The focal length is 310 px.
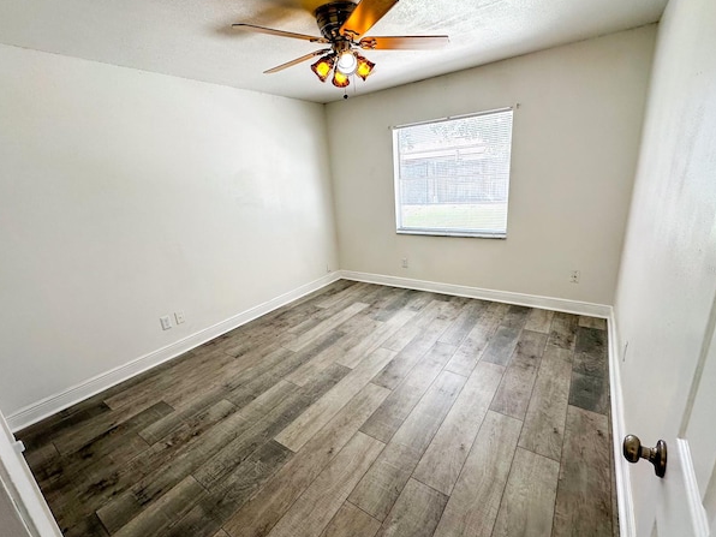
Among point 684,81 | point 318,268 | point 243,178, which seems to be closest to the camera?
point 684,81

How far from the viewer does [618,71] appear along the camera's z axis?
7.78 feet

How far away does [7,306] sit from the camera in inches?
80.0

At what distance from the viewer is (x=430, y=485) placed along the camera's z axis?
4.85ft

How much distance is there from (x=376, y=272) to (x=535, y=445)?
288cm

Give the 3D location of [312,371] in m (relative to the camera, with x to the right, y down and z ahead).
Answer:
(-0.34, 0.80, 2.44)

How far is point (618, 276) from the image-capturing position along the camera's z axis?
8.72 feet

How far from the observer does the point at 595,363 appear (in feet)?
7.32

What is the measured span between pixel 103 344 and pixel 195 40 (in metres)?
2.25

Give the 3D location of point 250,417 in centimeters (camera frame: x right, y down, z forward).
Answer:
(-68, 95, 202)

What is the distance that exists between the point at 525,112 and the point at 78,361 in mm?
4137

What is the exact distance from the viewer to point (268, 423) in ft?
6.43

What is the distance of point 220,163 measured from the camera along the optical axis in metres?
3.03

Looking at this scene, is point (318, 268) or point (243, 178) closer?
point (243, 178)

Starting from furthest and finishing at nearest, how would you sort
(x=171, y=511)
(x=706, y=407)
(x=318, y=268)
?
(x=318, y=268) → (x=171, y=511) → (x=706, y=407)

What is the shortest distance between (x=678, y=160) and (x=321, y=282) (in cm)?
363

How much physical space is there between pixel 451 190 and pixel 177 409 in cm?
317

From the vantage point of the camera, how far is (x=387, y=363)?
2.46m

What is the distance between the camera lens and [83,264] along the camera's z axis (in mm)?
2300

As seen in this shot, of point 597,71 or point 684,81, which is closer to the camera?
point 684,81

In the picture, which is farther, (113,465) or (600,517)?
(113,465)

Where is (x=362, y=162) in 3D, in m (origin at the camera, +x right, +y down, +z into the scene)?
(0.06, -1.32, 3.95)

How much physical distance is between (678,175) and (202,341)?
3436 mm
